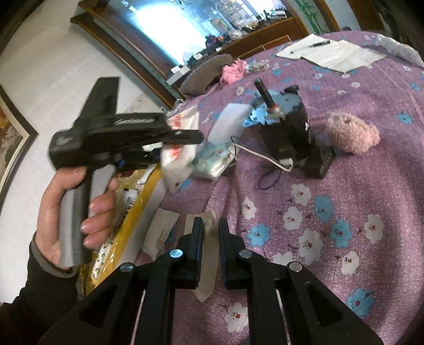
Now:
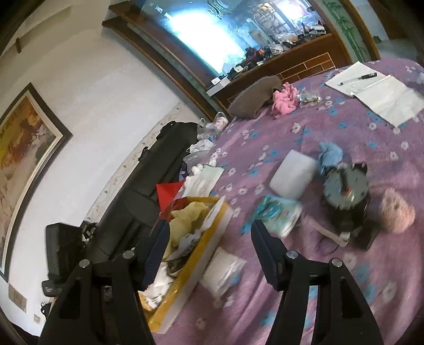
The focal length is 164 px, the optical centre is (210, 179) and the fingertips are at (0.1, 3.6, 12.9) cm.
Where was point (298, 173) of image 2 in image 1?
[232, 120]
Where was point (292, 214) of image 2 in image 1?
[224, 152]
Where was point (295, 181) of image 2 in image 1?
[230, 127]
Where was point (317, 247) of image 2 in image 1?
[257, 185]
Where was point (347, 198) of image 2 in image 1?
[276, 114]
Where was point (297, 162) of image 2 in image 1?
[232, 111]
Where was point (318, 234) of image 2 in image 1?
[256, 171]
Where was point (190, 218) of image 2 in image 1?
[132, 182]
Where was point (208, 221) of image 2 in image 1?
[144, 177]
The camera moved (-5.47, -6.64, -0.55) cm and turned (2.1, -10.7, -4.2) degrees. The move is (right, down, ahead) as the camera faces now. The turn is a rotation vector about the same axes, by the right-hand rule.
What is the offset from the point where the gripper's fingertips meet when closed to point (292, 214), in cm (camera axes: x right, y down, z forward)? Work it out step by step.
Match in image 1: (224, 152)
Lens distortion: too large to triangulate
Estimated depth ≈ 19.2 cm
Right of the camera ≈ 10.7 cm
Down from the camera ≈ 4.5 cm
Offset = (right, down, depth) - fingertips = (10.7, 4.5, 19.2) - (0.1, 3.6, 12.9) = (10.6, 0.9, 6.3) cm
Between the fingers? no
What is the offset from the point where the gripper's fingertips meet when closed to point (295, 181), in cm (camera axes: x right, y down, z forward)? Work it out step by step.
Match in image 1: (230, 127)
Lens distortion: noticeable, but triangulation still works here
With the camera's turn undone = (230, 127) rotated by (-2.1, 10.7, 4.2) degrees = (266, 134)
Parallax in y = 134 - 181 = -47 px
Pixels from centre = 134 - 179 = -45 px
Depth = (focal length * move down - pixels from centre * move ahead) / parallax = (164 * (-6.64) - (-45) * (-0.55)) / (-47) = (-1088.96 - 24.75) / (-47) = -1113.71 / (-47) = 23.7 cm
Right of the camera ≈ 13.7 cm
Down from the camera ≈ 0.3 cm
Offset = (right, down, depth) - fingertips = (13.7, 0.3, 23.7) - (0.1, 3.6, 12.9) = (13.6, -3.3, 10.8) cm
Between the fingers? no
